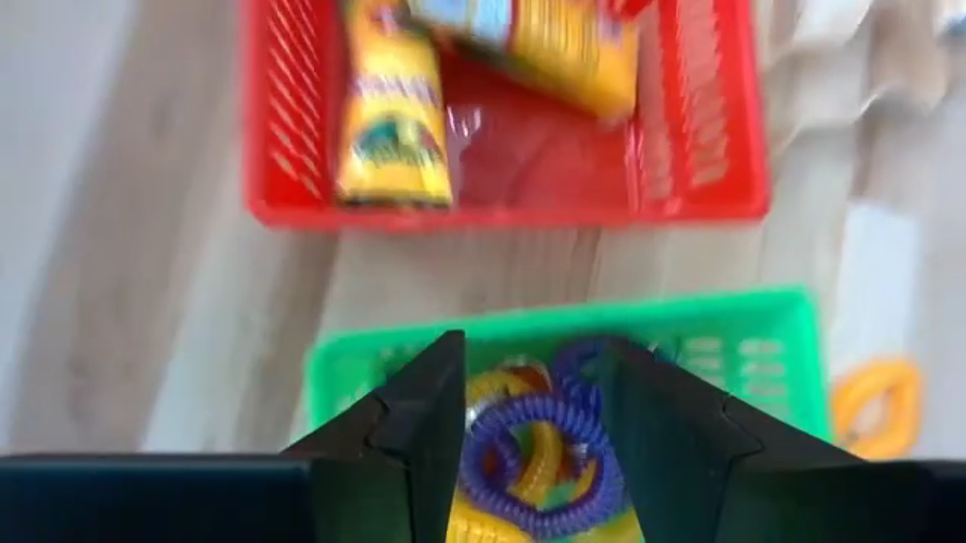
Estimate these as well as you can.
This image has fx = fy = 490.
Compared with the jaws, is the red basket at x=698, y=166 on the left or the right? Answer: Right.
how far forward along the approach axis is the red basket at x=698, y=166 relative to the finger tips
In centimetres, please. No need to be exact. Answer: 8 centimetres.
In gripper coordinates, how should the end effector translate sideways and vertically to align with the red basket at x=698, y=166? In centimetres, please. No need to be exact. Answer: 7 centimetres to the right, 3 centimetres up.
